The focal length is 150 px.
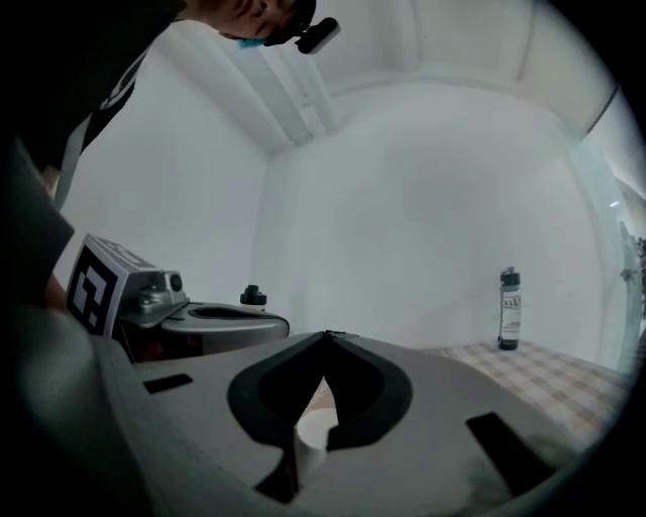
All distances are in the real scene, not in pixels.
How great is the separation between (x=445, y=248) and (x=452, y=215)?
5.90 inches

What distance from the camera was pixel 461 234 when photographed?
47.0cm

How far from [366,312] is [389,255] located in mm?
229

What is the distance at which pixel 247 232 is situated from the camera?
78.7 cm

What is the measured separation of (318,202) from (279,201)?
25.1cm

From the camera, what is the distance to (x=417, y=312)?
474 mm

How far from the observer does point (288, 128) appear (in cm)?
76.6

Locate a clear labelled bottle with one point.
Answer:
[509,309]

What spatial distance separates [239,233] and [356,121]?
0.976m

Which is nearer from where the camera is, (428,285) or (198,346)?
(198,346)

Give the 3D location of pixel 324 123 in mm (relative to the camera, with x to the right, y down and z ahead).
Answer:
(7, -784, 740)

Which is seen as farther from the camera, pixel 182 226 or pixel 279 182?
pixel 279 182

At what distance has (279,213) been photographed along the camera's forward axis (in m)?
0.793

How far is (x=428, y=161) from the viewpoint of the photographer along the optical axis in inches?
22.32

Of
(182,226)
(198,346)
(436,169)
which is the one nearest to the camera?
(198,346)

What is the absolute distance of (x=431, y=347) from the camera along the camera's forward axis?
16.68 inches

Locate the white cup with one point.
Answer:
[315,431]

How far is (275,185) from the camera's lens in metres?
0.858

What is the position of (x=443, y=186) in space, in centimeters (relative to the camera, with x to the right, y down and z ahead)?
(52.3, -30.0, 52.6)
